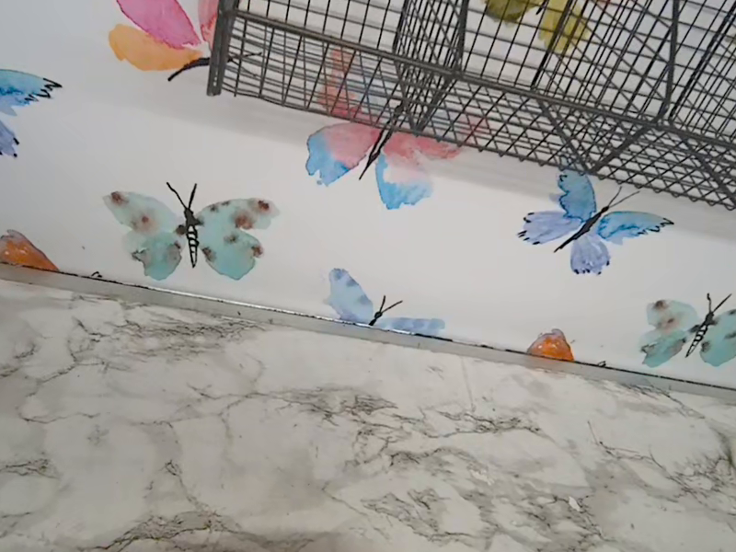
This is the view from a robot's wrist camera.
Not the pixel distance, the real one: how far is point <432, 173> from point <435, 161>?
0.011 meters

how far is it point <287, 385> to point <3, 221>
0.287 meters

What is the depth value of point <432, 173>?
0.541 meters

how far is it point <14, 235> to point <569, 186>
0.500 meters

